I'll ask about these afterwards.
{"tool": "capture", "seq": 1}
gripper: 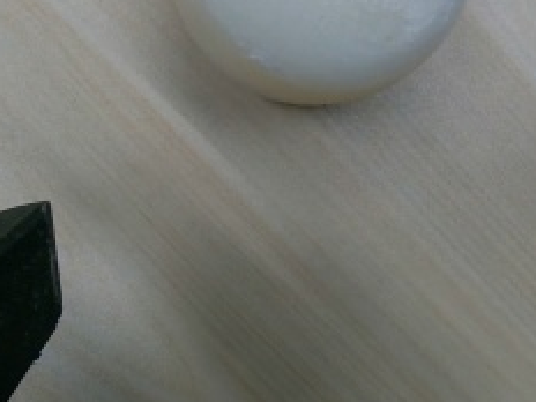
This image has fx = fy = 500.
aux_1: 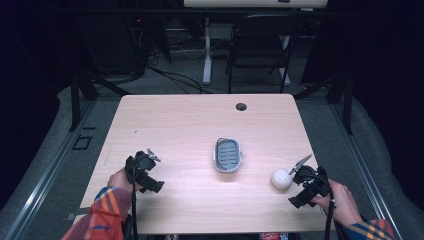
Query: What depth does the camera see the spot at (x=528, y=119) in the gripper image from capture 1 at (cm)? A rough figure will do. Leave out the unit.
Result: 15
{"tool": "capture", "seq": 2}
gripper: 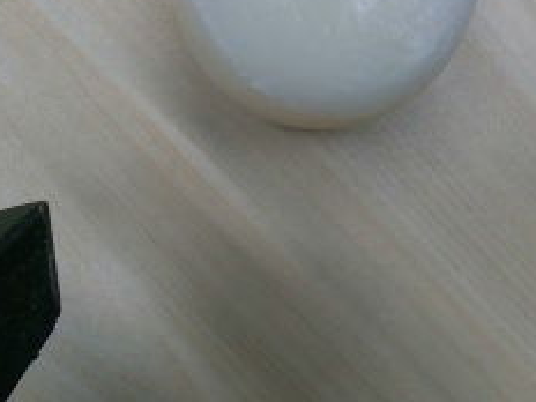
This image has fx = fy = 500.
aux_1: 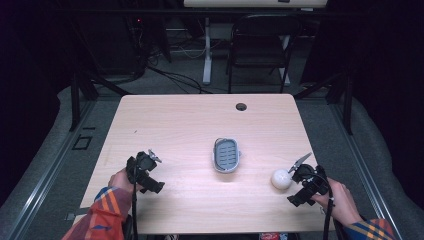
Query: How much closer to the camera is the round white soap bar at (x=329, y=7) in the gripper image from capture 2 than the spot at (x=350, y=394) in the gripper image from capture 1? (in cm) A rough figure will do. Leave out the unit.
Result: 5
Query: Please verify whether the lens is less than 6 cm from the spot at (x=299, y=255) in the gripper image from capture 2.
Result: no
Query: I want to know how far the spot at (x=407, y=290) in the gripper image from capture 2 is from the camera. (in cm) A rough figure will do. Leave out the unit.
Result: 15
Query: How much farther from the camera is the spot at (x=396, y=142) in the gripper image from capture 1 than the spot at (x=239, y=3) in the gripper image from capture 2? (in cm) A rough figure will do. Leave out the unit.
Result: 5
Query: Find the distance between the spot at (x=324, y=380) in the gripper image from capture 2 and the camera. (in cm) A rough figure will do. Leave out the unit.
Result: 15
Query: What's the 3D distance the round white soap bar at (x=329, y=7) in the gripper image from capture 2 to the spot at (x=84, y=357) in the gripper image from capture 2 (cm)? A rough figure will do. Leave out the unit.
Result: 11
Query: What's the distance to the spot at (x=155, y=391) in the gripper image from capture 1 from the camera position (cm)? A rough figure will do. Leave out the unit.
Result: 14
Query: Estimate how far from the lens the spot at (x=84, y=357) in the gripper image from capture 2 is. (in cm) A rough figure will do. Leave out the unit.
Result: 14
